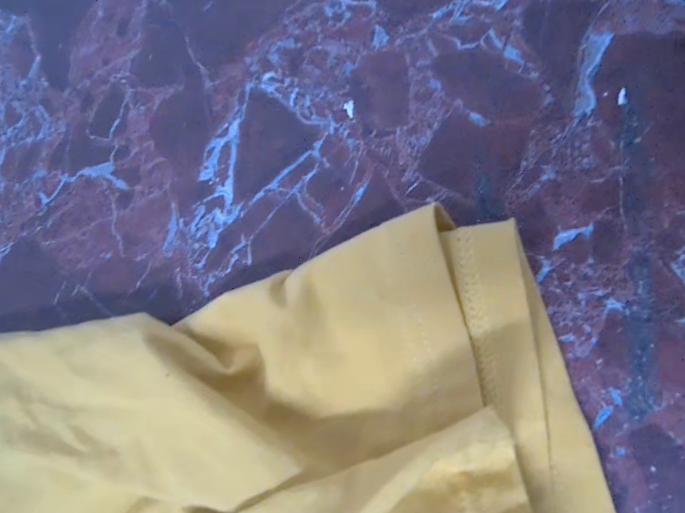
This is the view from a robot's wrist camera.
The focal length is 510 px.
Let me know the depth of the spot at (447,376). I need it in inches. 7.0 inches.
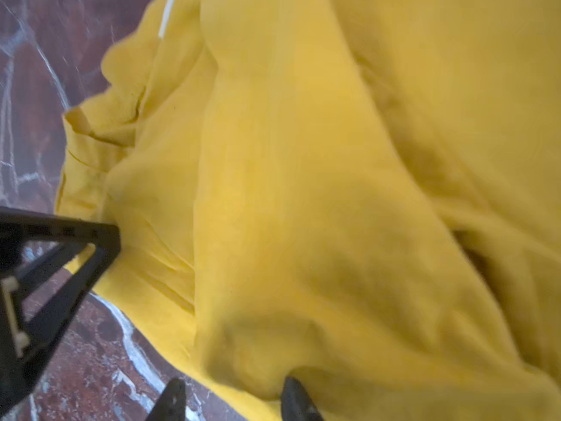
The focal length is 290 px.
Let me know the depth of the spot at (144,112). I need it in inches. 5.3 inches.
